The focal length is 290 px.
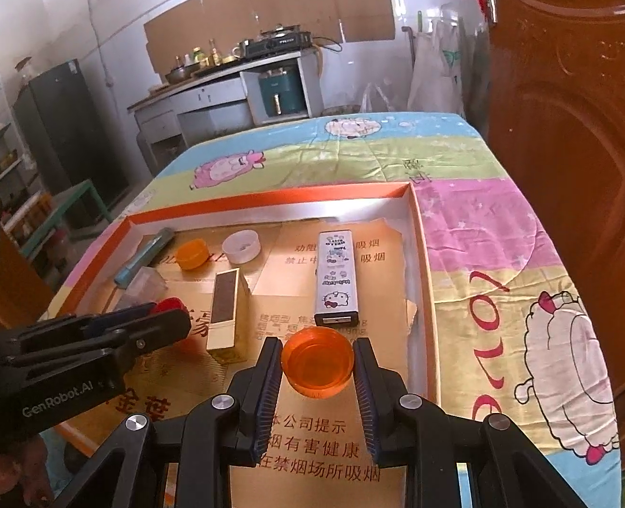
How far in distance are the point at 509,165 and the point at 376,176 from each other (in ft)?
2.14

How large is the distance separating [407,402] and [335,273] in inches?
4.44

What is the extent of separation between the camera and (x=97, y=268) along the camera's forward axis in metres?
0.24

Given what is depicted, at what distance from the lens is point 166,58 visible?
169.3 centimetres

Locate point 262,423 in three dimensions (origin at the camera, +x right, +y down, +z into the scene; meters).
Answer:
(-0.015, 0.049, 0.074)

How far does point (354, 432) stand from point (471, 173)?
275 mm

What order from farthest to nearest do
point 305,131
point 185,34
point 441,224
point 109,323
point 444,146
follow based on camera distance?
point 185,34 > point 305,131 > point 444,146 > point 441,224 > point 109,323

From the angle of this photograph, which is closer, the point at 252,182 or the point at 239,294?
the point at 239,294

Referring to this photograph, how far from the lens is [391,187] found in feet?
0.71

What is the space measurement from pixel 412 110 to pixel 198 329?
4.554ft

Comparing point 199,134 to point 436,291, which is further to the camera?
point 199,134

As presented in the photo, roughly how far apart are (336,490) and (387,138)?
39.2 cm

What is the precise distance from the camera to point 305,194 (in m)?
0.24

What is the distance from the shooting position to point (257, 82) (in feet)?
4.75

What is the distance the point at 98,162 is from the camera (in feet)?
6.69

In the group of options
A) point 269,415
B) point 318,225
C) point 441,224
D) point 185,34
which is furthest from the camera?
point 185,34

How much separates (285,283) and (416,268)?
0.288 ft

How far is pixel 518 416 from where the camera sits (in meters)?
0.10

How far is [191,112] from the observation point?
64.80 inches

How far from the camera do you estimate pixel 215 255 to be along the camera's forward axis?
0.797ft

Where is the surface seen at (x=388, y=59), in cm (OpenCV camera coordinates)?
(46.7, -124.7, 152.4)

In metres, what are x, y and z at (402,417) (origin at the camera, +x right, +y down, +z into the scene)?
(0.025, 0.046, 0.070)

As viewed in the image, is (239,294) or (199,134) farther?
(199,134)
